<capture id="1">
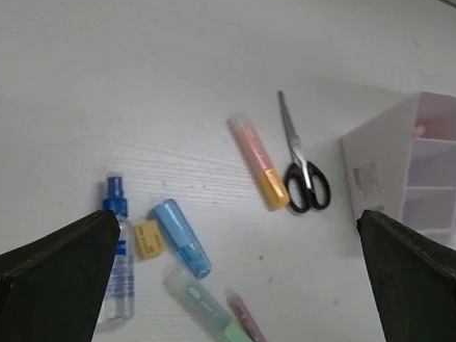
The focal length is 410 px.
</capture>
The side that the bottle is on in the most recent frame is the left.
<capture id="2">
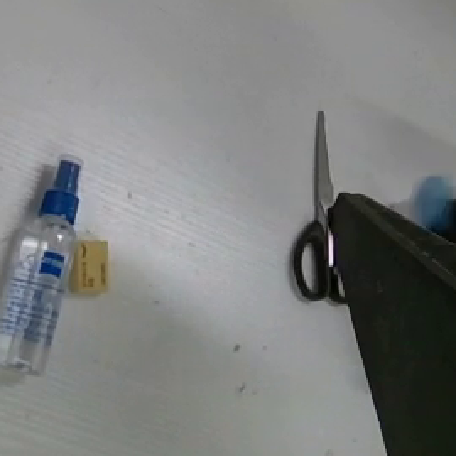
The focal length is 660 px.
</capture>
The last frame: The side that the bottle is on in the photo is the left.
